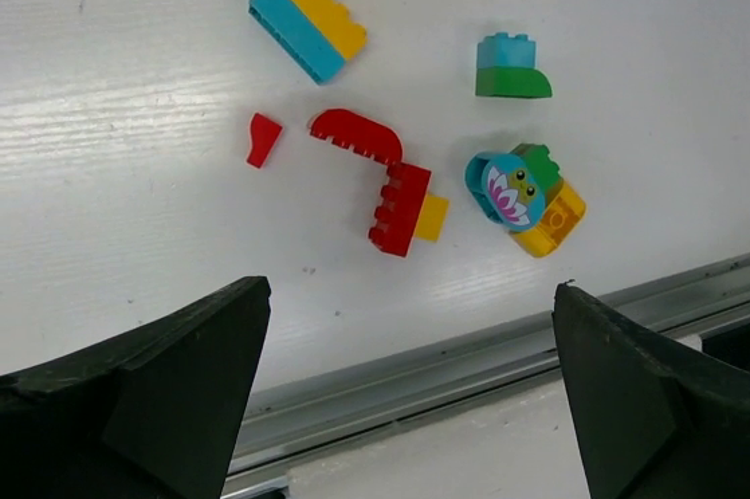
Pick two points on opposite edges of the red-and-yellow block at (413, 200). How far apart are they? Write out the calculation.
True size ≈ 6.1 cm
Edge pixels: (398, 253), (423, 168)
Apparent size = √((423 - 398)² + (253 - 168)²) = 89 px
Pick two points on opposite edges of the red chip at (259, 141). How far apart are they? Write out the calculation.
True size ≈ 3.2 cm
Edge pixels: (250, 163), (269, 118)
Apparent size = √((269 - 250)² + (163 - 118)²) = 49 px
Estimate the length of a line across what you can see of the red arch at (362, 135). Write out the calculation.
True size ≈ 6.0 cm
Edge pixels: (315, 117), (401, 151)
Apparent size = √((401 - 315)² + (151 - 117)²) = 92 px
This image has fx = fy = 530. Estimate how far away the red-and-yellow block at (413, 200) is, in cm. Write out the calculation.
Depth = focal length · true size / apparent size = 530 · 6.1 / 89 = 36.3 cm
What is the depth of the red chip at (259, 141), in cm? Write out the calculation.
Depth = focal length · true size / apparent size = 530 · 3.2 / 49 = 34.6 cm
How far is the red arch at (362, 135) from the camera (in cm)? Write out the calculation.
Depth = focal length · true size / apparent size = 530 · 6.0 / 92 = 34.6 cm
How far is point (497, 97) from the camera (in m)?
0.403
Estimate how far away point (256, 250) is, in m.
0.367
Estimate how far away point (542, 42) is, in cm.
40.7
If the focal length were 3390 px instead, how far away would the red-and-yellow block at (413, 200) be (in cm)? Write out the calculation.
Depth = focal length · true size / apparent size = 3390 · 6.1 / 89 = 232.3 cm
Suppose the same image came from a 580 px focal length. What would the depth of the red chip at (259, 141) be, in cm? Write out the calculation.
Depth = focal length · true size / apparent size = 580 · 3.2 / 49 = 37.9 cm
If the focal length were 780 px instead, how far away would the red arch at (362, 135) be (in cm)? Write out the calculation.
Depth = focal length · true size / apparent size = 780 · 6.0 / 92 = 50.9 cm
